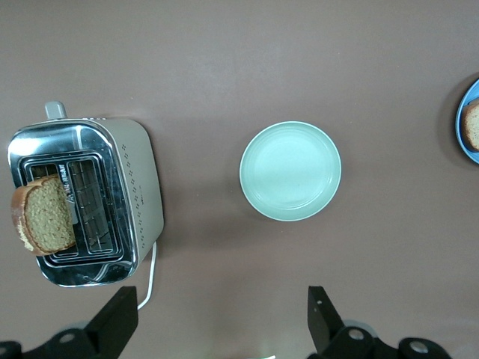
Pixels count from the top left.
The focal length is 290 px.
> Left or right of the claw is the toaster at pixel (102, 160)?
left
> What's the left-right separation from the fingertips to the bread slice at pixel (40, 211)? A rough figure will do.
From here, 261 mm to the left.
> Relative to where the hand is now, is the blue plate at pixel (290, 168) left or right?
Right.
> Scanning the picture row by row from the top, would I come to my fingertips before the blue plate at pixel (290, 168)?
No.
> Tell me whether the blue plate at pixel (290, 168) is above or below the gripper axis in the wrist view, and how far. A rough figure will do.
You need 53 mm up.
